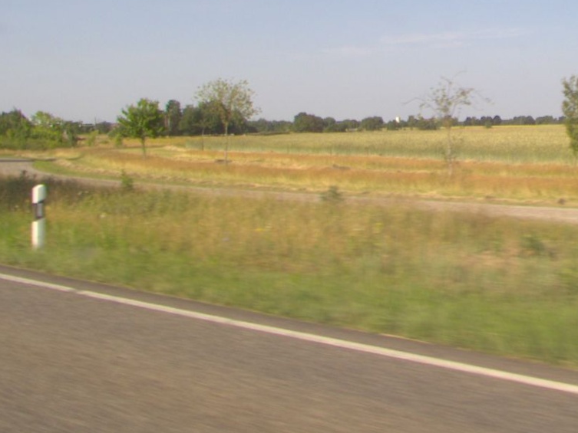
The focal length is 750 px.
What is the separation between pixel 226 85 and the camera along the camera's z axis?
3795cm

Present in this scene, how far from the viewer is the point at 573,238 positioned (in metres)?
11.9

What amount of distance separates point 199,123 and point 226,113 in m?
34.9

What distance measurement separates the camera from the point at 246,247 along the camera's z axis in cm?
1150

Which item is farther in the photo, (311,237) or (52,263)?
(311,237)

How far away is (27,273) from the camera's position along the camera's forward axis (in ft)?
33.3

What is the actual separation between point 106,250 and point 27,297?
2.02 m

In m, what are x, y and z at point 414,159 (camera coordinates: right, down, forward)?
(8.42, -3.69, 50.61)

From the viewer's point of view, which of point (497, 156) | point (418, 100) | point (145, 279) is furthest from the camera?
point (497, 156)

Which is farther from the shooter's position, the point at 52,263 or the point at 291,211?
the point at 291,211

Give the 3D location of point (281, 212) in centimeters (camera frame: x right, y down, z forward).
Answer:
(-10, -8, 1446)

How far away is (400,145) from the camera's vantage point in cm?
5948

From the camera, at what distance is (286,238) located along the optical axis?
13183 millimetres

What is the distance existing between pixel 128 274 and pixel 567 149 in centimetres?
3796

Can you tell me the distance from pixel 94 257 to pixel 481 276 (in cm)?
485

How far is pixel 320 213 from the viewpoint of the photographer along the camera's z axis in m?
13.8

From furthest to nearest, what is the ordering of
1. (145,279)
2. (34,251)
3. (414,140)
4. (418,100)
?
1. (414,140)
2. (418,100)
3. (34,251)
4. (145,279)

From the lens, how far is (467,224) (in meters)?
12.8

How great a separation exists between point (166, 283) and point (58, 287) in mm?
1223

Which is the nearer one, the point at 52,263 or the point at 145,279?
the point at 145,279

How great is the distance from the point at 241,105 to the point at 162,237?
25751 millimetres

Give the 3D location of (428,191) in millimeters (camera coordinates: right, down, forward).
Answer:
(4795, -782, 25825)

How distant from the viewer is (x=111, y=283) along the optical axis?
9.21 m
